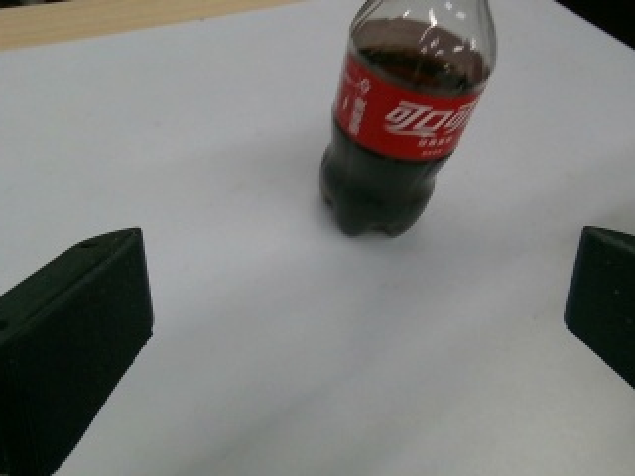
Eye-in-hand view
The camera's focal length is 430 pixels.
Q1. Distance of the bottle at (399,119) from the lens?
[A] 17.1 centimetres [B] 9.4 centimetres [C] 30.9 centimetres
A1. A

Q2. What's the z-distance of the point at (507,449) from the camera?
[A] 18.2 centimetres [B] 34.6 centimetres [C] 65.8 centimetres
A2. A

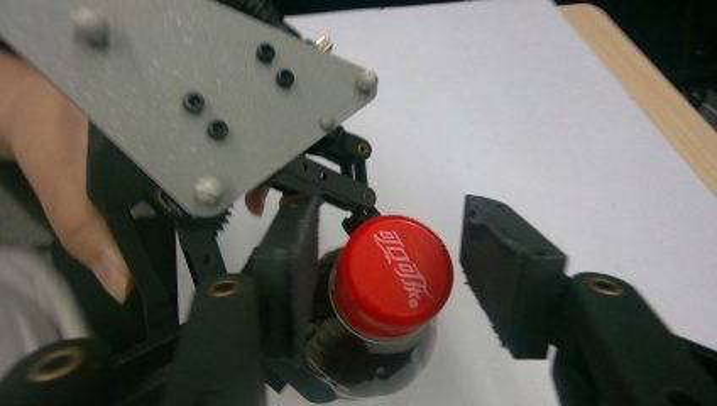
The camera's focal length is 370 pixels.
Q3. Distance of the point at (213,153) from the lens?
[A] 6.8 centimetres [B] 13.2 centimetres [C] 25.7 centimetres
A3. A

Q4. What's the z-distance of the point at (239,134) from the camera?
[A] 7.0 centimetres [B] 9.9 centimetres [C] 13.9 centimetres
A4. A

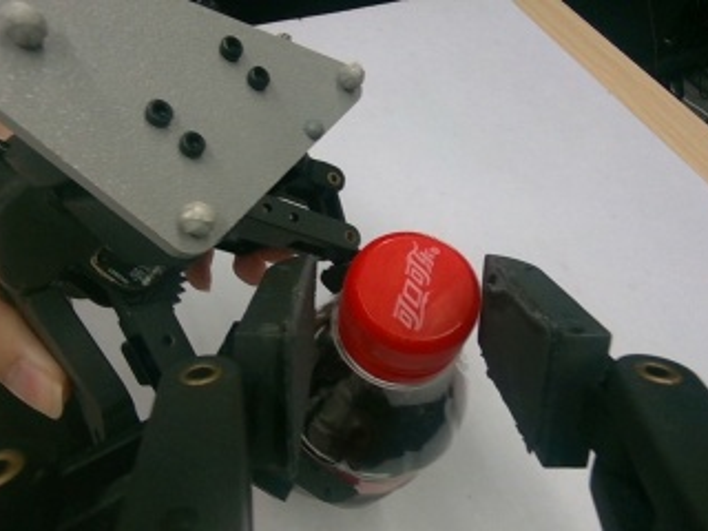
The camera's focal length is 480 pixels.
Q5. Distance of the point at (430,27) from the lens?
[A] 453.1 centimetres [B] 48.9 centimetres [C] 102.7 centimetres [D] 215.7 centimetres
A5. B

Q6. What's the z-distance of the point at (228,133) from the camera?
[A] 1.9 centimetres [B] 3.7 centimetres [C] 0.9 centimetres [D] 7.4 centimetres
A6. D

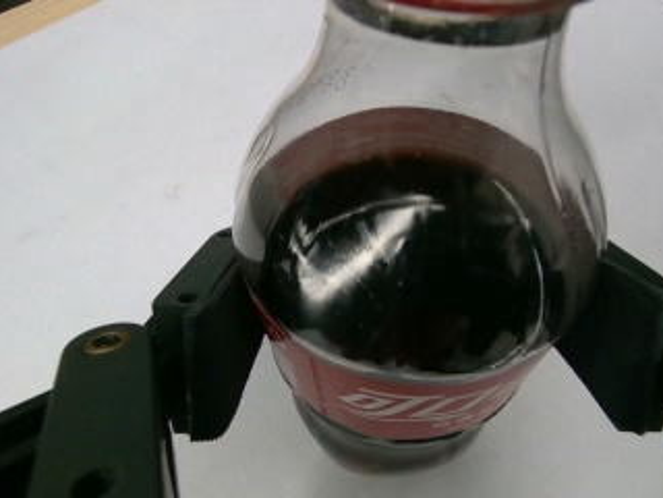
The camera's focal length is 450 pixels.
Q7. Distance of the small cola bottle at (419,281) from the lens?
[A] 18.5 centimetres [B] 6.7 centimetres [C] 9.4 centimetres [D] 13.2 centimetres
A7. B

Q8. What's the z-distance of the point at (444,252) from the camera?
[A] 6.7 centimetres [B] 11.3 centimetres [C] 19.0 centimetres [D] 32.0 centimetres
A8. A

